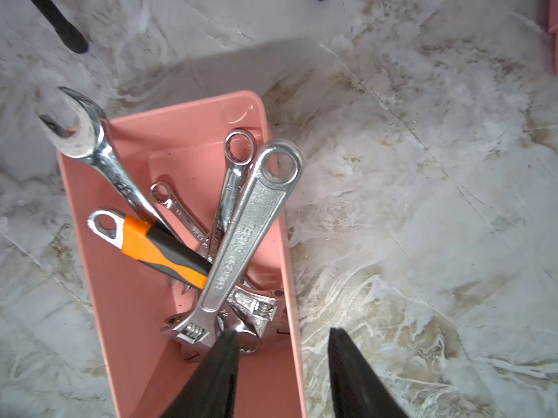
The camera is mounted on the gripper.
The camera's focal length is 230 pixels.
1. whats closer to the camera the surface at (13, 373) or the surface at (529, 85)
The surface at (529, 85)
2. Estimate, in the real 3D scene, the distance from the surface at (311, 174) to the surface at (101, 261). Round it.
19 centimetres
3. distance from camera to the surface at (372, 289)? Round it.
23 centimetres
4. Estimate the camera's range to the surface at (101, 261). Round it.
19 centimetres
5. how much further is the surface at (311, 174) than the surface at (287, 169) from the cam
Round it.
10 centimetres
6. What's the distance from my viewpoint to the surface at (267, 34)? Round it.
22 centimetres
